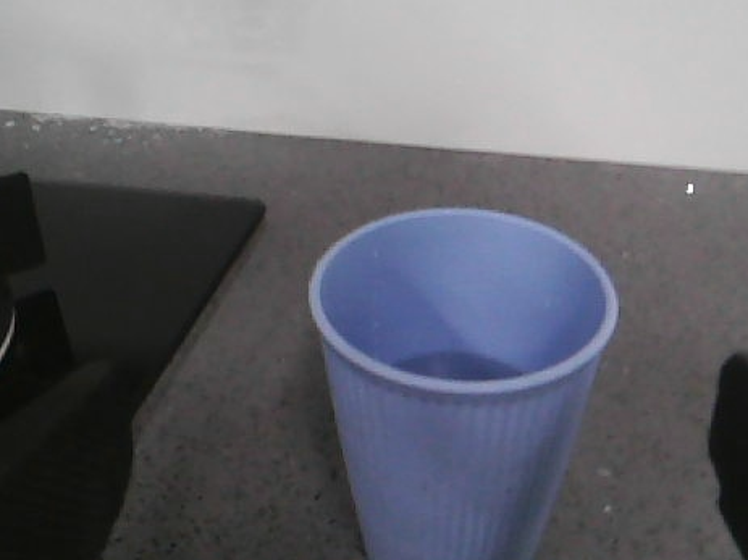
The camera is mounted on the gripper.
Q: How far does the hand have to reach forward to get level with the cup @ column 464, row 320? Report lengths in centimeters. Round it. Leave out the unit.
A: 13
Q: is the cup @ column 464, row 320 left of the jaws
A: no
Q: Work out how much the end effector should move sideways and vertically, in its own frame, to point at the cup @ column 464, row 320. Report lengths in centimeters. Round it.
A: 1 to the right and 6 down
